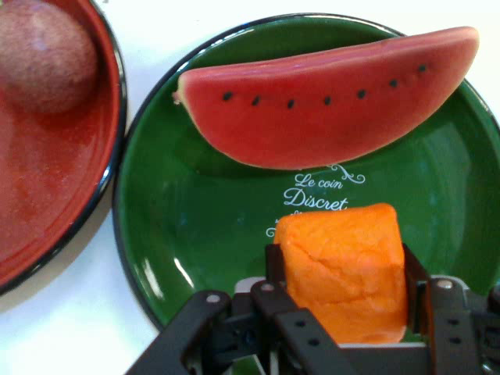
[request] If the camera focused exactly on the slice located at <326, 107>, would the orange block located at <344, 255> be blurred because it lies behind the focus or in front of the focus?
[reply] in front of the focus
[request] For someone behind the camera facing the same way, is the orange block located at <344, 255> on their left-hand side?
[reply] no
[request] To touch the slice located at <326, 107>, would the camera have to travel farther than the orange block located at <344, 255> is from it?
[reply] yes
